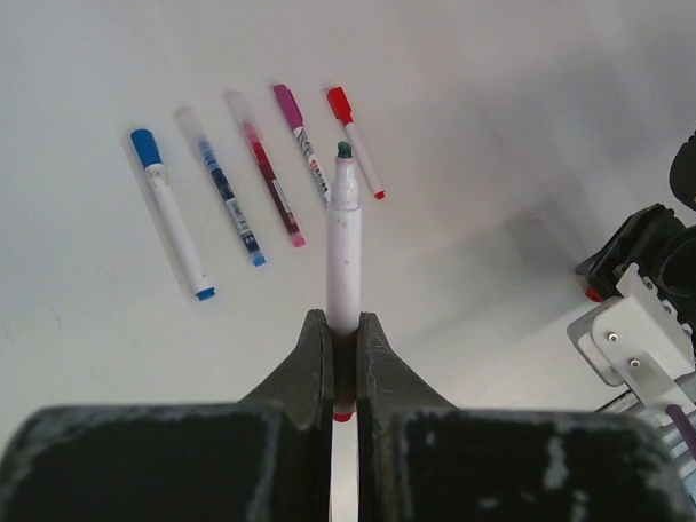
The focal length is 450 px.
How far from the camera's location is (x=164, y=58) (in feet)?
1.234

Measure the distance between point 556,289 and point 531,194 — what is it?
0.093m

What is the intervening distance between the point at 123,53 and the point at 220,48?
7.9 cm

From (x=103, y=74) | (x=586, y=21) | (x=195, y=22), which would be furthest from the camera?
(x=586, y=21)

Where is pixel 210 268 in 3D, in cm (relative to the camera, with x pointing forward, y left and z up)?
(35.1, 10.9, -0.6)

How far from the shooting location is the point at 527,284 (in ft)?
1.333

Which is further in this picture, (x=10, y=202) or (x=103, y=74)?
(x=103, y=74)

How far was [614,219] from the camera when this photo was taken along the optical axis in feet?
1.443

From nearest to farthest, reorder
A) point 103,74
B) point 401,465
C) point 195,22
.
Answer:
1. point 401,465
2. point 103,74
3. point 195,22

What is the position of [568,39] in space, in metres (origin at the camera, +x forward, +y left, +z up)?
(0.472, -0.235, 0.236)

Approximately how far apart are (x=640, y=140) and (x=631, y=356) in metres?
0.310

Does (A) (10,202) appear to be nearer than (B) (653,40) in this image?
Yes

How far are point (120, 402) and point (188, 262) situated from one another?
0.367 ft

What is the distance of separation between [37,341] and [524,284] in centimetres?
39.7

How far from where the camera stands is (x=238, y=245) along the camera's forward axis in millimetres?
359

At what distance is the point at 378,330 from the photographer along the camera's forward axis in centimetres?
12.3

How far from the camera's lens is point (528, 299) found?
40.4 centimetres

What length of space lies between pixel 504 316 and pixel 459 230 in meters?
0.086

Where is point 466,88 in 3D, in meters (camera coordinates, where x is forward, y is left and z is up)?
(0.433, -0.115, 0.168)

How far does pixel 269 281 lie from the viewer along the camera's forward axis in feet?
1.177

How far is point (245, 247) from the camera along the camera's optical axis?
359 millimetres

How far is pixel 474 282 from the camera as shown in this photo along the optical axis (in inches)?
15.59

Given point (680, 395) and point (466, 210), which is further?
point (466, 210)
